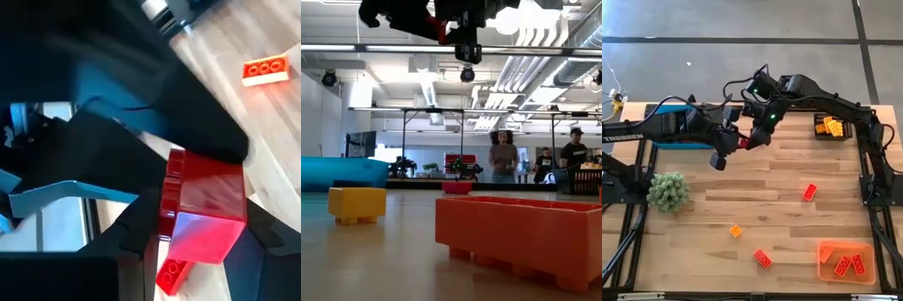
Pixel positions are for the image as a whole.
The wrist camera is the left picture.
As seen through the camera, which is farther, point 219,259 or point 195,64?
point 195,64

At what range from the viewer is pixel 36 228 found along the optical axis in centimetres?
208.1

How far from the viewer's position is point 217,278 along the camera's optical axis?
343mm

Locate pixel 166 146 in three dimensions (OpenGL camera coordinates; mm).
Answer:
(28, 7, -477)

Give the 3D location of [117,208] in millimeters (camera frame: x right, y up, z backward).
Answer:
(-59, -104, -490)

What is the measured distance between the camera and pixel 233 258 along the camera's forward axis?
8.5cm

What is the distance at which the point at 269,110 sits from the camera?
38.5 centimetres

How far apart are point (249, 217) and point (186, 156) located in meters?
0.029

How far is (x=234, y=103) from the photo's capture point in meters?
0.425

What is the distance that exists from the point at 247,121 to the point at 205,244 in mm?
347

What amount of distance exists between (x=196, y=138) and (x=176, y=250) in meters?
0.039

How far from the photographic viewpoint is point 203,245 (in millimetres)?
86

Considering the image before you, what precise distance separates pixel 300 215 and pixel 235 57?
279 mm

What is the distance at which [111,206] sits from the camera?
500mm

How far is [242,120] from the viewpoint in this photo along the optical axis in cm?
40.5

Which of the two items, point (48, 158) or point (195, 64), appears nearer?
point (48, 158)

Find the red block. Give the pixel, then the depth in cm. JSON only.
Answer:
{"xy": [203, 208], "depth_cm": 7.7}

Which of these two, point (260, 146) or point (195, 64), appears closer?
point (260, 146)
